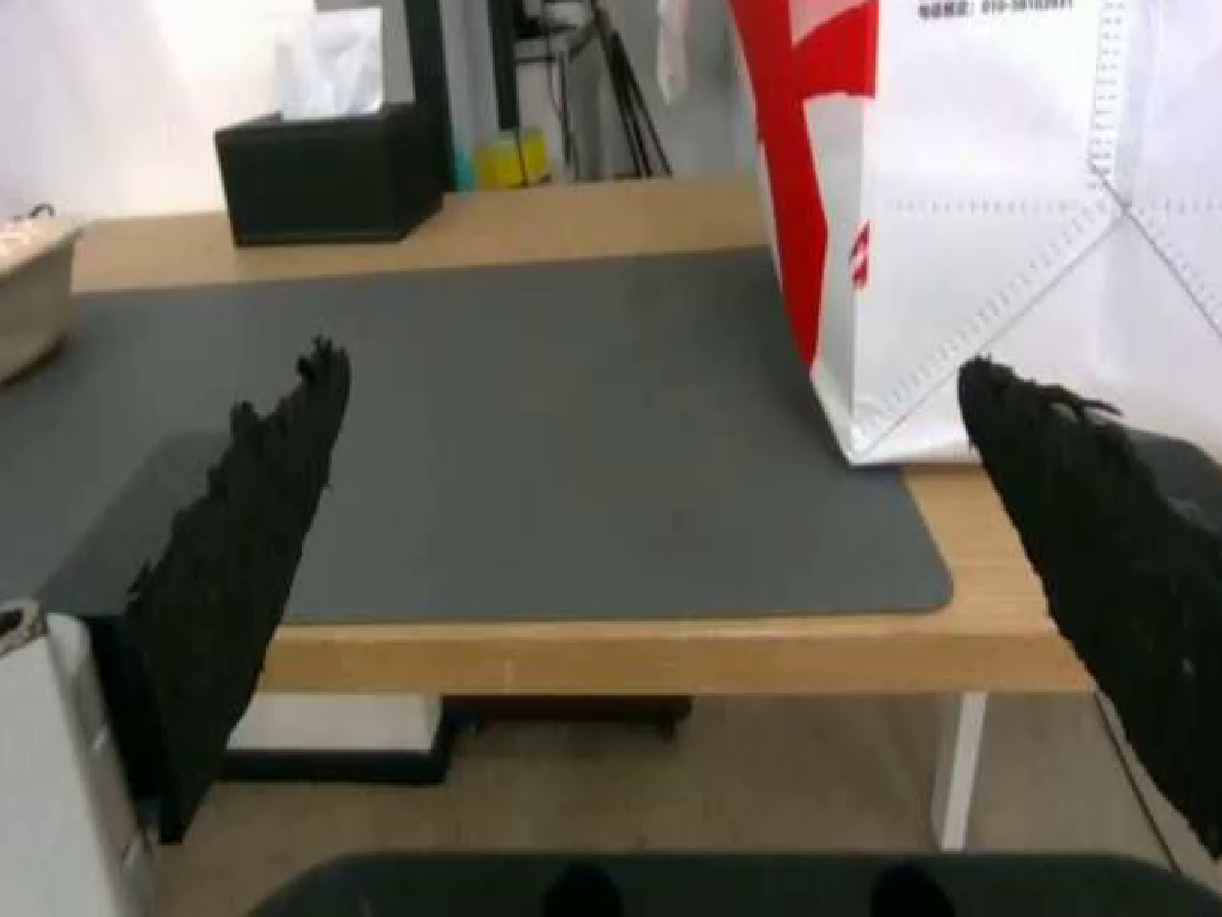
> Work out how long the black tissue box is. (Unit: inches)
~9.3 inches
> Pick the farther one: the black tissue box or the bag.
The black tissue box
